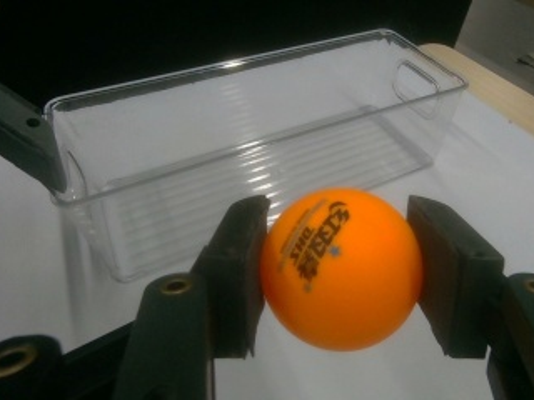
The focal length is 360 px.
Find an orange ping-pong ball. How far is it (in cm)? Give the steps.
Pixel: (339, 267)
Edges: (284, 326), (398, 213)
Size in pixels = √((398 - 284)² + (326 - 213)²) = 161 px
Actual size ≈ 3.6 cm
Distance from the camera = focal length × actual size / size in pixels = 360 × 3.6 / 161 = 8.0 cm
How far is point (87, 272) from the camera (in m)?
0.223
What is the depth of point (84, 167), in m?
0.240
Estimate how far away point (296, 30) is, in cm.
118.3
